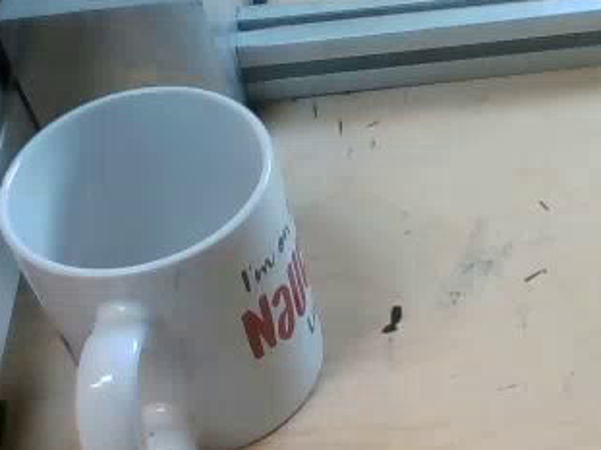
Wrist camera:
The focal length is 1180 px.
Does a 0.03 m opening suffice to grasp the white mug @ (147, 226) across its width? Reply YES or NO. NO
